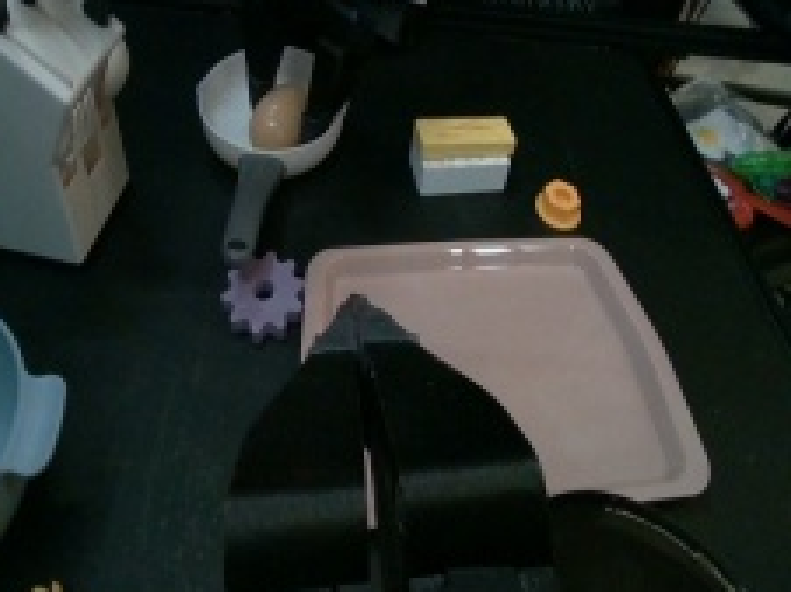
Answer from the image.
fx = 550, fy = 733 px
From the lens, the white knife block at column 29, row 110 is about 29.6 centimeters away.
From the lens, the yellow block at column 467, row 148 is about 40.1 centimeters away.
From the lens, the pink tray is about 33.3 centimeters away.
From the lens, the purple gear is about 35.0 centimeters away.
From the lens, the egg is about 38.6 centimeters away.
